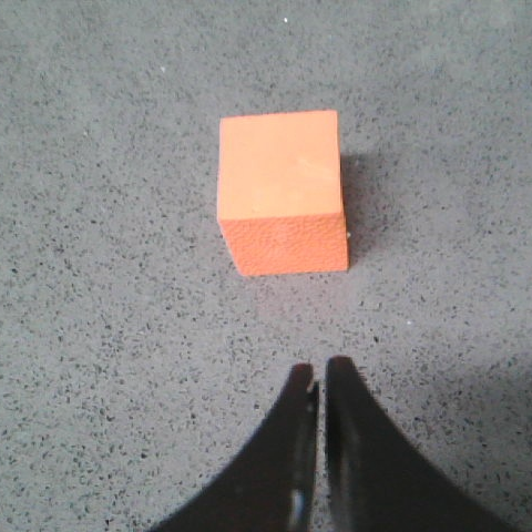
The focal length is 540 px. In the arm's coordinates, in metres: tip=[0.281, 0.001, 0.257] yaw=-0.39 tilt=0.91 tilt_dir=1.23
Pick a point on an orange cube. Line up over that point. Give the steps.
Orange cube: pixel (279, 205)
Going straight down, the gripper lands at: (355, 498)
Gap right in the picture: about -0.027 m
Gap up in the picture: about 0.115 m
Picture right, in the arm's axes = (cos(yaw), sin(yaw)) = (cos(-0.39), sin(-0.39)) = (0.925, -0.380)
Picture up, in the arm's axes = (-sin(yaw), cos(yaw)) = (0.380, 0.925)
Move = gap right * picture right + gap up * picture up = -0.027 * (0.925, -0.380) + 0.115 * (0.380, 0.925) = (0.019, 0.117) m
Goal = tip + move = (0.281, 0.001) + (0.019, 0.117) = (0.300, 0.118) m
Length of the move = sqrt(0.019^2 + 0.117^2) = 0.119 m
Already lined up (within 0.02 m)? 0.119 >= 0.02, so no
